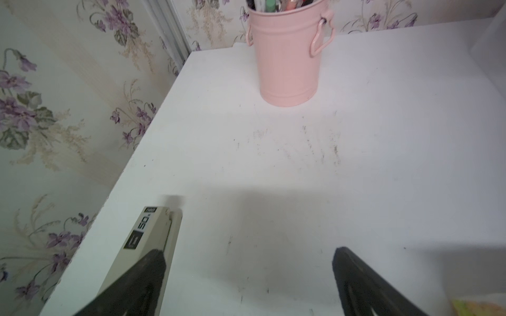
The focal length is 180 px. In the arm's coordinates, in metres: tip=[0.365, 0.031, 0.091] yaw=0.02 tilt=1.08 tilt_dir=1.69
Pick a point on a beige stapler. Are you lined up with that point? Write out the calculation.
Beige stapler: at (153, 232)
Spot straight below the gripper: (267, 269)
Offset right in the picture ~ -0.105 m
Offset up in the picture ~ 0.028 m
Picture right, in the arm's axes = (cos(yaw), sin(yaw)) = (cos(0.02), sin(0.02)) = (1.000, 0.020)
Picture up, in the arm's axes = (-sin(yaw), cos(yaw)) = (-0.020, 1.000)
Move = offset right * picture right + offset up * picture up = -0.105 * (1.000, 0.020) + 0.028 * (-0.020, 1.000) = (-0.106, 0.026) m
Target = tip + move = (0.365, 0.031) + (-0.106, 0.026) = (0.259, 0.057) m
Length of the move = sqrt((-0.106)**2 + 0.026**2) = 0.109 m
Lined up (within 0.02 m)? 0.109 >= 0.02, so no
